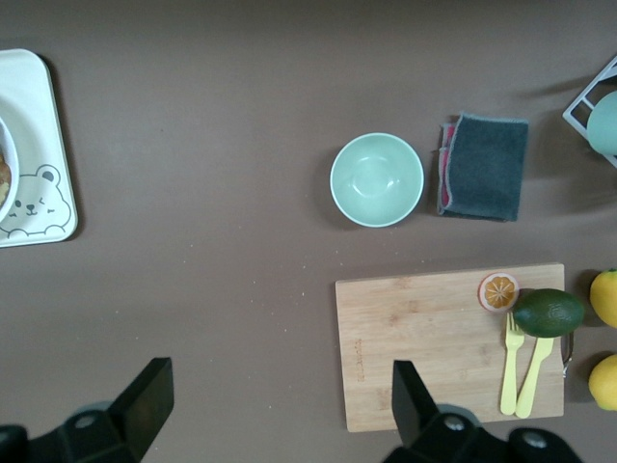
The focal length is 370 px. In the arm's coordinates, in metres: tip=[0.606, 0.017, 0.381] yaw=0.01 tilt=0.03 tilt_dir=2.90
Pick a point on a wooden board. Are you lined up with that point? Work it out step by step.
Wooden board: at (427, 320)
Going straight down, the gripper lands at: (308, 245)
Gap right in the image ≈ 0.172 m
Gap up in the image ≈ -0.112 m
Image right, in the arm's axes = (cos(yaw), sin(yaw)) = (cos(0.01), sin(0.01)) = (1.000, 0.010)
Image up, in the arm's axes = (-sin(yaw), cos(yaw)) = (-0.010, 1.000)
Move = gap right · image right + gap up · image up = 0.172 · (1.000, 0.010) + (-0.112) · (-0.010, 1.000) = (0.173, -0.110) m
Goal = tip + move = (0.606, 0.017) + (0.173, -0.110) = (0.779, -0.093) m
Length of the move = √(0.173² + (-0.110)²) = 0.205 m
Lined up (within 0.02 m)? 0.205 ≥ 0.02, so no
